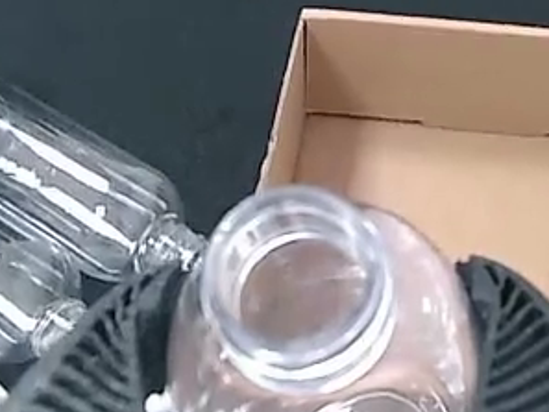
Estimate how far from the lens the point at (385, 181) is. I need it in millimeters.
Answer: 312 mm
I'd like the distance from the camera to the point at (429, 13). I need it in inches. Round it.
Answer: 14 in
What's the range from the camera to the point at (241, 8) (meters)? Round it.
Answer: 0.37 m
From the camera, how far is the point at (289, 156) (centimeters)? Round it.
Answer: 29 cm
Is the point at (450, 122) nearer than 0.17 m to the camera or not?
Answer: No
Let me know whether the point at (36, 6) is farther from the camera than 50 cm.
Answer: No
